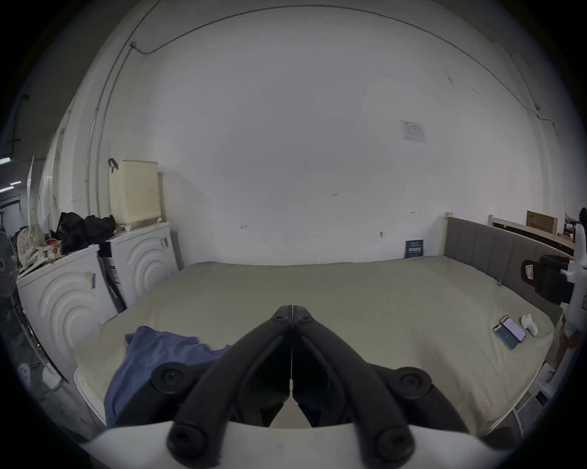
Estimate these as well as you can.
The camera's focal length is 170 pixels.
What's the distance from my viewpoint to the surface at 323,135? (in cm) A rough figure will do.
Estimated at 102 centimetres.
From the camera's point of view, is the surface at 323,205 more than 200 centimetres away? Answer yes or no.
No.
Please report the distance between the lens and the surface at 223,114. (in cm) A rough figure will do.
101 centimetres.
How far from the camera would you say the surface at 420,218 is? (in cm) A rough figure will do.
Roughly 109 centimetres.
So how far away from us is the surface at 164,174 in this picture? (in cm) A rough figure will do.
Its depth is about 113 centimetres.
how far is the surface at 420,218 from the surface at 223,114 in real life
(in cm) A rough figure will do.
Close to 166 centimetres.
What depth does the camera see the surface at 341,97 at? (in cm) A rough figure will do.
About 94 centimetres.
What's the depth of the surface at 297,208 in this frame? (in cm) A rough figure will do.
About 114 centimetres from the camera.
